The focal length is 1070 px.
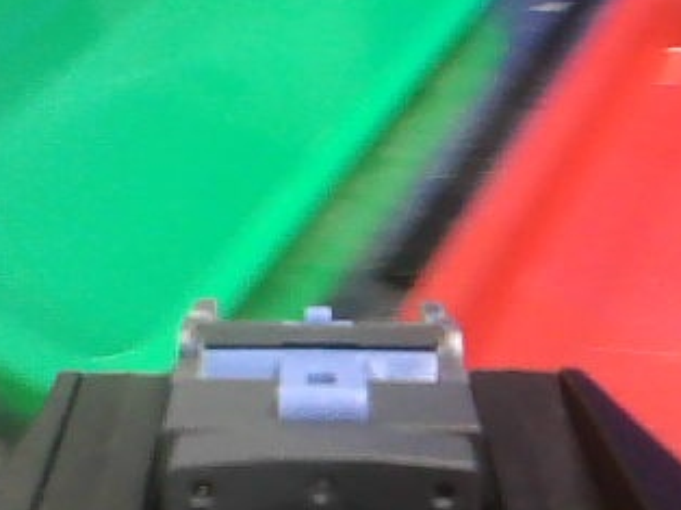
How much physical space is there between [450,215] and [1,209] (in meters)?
0.177

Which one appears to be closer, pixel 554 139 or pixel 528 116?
pixel 554 139

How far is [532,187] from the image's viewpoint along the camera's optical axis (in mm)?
387

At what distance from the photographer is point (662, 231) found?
16.06 inches

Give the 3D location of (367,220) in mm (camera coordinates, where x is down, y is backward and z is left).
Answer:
(-13, -414, -11)

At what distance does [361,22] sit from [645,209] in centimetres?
16.6

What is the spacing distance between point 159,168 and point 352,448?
35.3 centimetres

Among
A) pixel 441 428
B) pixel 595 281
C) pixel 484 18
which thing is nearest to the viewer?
pixel 441 428

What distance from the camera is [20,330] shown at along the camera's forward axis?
0.380 meters

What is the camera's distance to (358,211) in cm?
41.8

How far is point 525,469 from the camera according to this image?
4.07 inches

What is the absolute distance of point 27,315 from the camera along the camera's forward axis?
15.15 inches

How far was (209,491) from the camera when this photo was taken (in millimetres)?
94

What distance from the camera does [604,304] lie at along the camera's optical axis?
15.09 inches

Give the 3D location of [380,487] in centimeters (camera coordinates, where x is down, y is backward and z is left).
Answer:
(2.0, -9.4, -0.3)

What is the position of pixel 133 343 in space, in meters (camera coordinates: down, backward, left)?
(0.031, -0.374, 0.072)

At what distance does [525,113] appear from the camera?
460 mm

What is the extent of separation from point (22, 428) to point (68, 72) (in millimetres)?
197

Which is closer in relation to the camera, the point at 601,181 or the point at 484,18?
the point at 601,181

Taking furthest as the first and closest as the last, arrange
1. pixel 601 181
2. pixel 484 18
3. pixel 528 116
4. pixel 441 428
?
pixel 484 18
pixel 528 116
pixel 601 181
pixel 441 428

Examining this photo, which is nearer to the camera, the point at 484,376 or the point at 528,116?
the point at 484,376

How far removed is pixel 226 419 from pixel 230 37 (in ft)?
1.365
